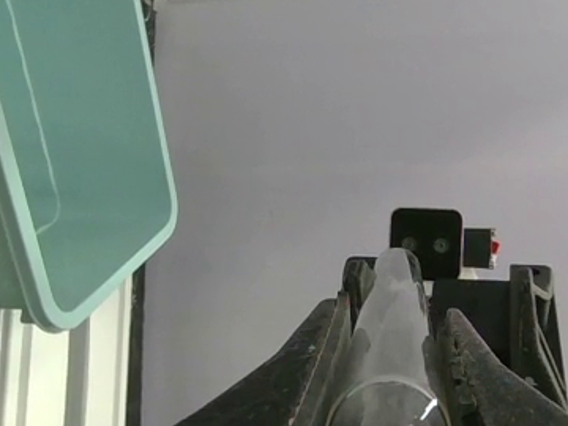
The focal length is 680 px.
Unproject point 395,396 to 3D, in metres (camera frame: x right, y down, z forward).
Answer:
(0.016, 0.026, 0.095)

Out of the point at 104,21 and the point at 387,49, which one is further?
the point at 387,49

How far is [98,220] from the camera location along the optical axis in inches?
24.57

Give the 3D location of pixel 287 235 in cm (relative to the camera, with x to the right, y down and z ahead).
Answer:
(0.9, 3.0, 89.3)

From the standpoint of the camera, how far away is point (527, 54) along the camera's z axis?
0.86 meters

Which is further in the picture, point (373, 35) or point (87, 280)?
point (373, 35)

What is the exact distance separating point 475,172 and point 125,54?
1.503ft

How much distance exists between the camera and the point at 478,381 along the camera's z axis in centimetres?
9.2

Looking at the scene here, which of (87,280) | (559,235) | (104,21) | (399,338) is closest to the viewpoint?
(399,338)

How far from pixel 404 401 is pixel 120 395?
74.4 centimetres

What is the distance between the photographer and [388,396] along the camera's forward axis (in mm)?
96

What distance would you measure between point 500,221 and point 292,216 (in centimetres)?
26.7

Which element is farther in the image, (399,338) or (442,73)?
(442,73)

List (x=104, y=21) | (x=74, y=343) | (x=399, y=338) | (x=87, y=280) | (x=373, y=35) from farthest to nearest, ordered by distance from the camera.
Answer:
(x=373, y=35)
(x=74, y=343)
(x=104, y=21)
(x=87, y=280)
(x=399, y=338)

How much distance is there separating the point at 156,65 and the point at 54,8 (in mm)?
398

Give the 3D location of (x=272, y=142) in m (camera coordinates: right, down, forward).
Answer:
(-0.011, -0.093, 0.922)

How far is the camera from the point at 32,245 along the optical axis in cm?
43.3

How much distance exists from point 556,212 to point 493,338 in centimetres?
55.6

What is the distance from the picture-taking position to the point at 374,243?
33.97 inches

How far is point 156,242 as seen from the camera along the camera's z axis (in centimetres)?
59.1

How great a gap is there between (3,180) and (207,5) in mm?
635

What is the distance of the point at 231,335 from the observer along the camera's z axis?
88.9cm

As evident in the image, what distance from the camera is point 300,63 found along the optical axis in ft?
3.06
